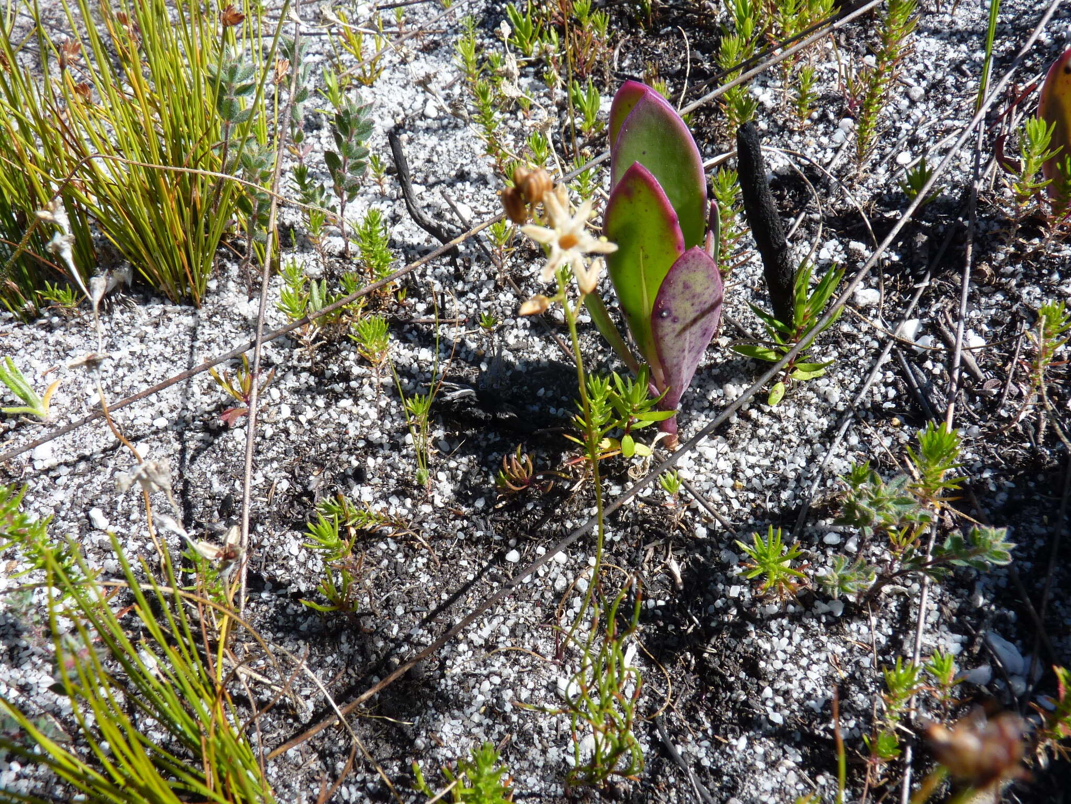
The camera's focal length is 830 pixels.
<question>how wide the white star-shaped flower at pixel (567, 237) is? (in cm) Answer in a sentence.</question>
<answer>From the image, the width of the white star-shaped flower at pixel (567, 237) is estimated at 2.1 centimeters.</answer>
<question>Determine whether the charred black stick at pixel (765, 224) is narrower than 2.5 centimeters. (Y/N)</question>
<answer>Y</answer>
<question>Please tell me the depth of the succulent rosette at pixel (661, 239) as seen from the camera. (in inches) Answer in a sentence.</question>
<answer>Along the camera's viewing axis, the succulent rosette at pixel (661, 239) is 11.1 inches out.</answer>
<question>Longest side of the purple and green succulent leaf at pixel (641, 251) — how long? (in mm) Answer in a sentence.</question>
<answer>The actual length of the purple and green succulent leaf at pixel (641, 251) is close to 75 millimeters.</answer>
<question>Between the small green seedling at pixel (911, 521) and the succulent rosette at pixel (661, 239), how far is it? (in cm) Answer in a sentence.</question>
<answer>A string stretched from the succulent rosette at pixel (661, 239) to the small green seedling at pixel (911, 521) would measure 13.2 centimeters.</answer>
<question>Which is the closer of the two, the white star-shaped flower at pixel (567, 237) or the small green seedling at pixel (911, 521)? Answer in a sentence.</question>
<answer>In the depth comparison of the white star-shaped flower at pixel (567, 237) and the small green seedling at pixel (911, 521), the closer one is the white star-shaped flower.</answer>
